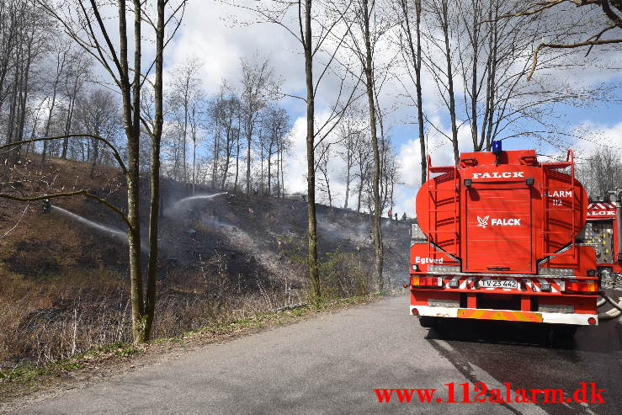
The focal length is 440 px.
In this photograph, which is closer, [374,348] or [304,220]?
[374,348]

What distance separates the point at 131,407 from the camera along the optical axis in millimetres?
3949

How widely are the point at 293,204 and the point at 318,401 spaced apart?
4056 centimetres

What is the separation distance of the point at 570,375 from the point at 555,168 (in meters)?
3.84

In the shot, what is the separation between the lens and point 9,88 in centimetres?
2794

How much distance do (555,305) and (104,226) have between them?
88.2 ft

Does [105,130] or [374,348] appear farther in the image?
[105,130]

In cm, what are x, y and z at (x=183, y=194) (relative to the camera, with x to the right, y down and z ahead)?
(-1123, -111, 3872)

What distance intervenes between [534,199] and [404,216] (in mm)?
47561

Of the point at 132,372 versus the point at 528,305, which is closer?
the point at 132,372

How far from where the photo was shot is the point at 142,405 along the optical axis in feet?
13.2

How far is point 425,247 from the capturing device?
24.7 feet

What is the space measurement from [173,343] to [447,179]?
5255 mm

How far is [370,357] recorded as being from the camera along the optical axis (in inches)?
227

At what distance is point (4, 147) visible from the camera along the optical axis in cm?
605

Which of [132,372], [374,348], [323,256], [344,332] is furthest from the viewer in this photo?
[323,256]

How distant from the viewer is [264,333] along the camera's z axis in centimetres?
761

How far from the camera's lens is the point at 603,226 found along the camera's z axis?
1331 centimetres

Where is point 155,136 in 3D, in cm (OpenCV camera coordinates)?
(-318, -144, 901)

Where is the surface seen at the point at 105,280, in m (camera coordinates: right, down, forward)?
(-9.95, 3.55, 21.38)

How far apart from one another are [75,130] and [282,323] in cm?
4130

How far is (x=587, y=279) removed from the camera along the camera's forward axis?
21.2ft

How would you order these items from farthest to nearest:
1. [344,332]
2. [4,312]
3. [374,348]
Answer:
[4,312] > [344,332] > [374,348]
